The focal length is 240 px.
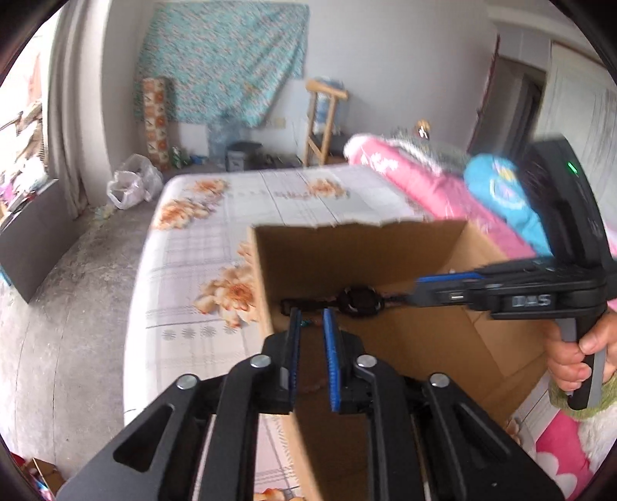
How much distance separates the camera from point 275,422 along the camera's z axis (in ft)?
0.592

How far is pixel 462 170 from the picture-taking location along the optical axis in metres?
0.762

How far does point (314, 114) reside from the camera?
3.890ft

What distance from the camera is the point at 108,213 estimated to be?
1.067 meters

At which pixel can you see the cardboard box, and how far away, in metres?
(359, 251), 0.248 metres

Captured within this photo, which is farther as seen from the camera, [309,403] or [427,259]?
[427,259]

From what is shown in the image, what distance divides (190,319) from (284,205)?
294 millimetres

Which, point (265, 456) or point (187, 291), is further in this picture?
point (187, 291)

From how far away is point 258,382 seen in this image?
2.74 inches

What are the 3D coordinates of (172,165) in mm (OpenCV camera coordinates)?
(-1108, -763, 1577)

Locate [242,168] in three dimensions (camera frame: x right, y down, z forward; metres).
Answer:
(-0.469, -0.640, 1.531)

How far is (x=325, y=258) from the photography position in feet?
0.782

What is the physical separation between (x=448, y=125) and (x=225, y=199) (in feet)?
8.727

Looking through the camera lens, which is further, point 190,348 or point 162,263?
point 162,263

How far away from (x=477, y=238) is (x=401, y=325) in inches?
6.46

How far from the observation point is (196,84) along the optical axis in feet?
4.272

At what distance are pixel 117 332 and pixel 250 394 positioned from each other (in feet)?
2.983

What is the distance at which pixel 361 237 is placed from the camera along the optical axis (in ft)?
0.774

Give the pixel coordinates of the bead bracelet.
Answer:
(305, 323)
